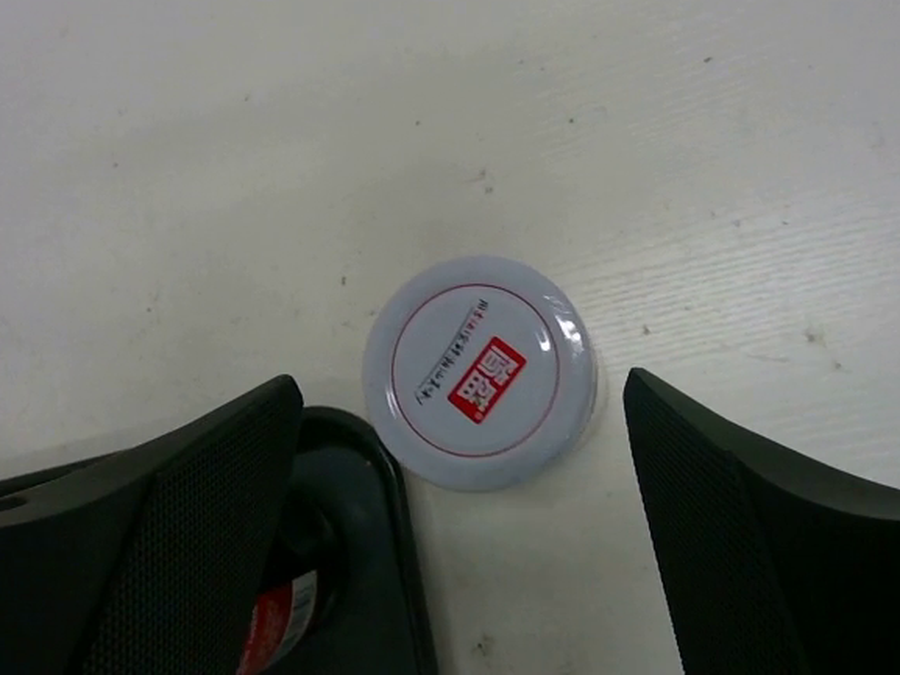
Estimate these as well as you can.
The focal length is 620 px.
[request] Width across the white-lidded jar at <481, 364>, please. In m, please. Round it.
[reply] Roughly 0.06 meters
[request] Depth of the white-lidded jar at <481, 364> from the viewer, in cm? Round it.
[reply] Roughly 16 centimeters
